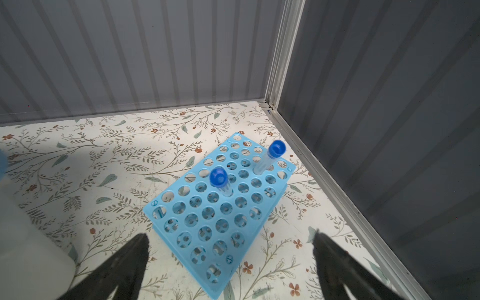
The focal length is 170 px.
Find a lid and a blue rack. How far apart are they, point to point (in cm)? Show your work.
Lid: at (277, 148), depth ≈ 17.4 cm
Blue rack: at (207, 225), depth ≈ 20.6 cm
Gap across the image ≈ 11.8 cm
Depth gap = 20.6 - 17.4 = 3.2 cm
Total distance = sqrt(gap across the image^2 + depth gap^2) = sqrt(11.8^2 + 3.2^2) = 12.2 cm
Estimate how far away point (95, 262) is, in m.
0.221
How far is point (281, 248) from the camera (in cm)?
24.6
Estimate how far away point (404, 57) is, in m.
0.241
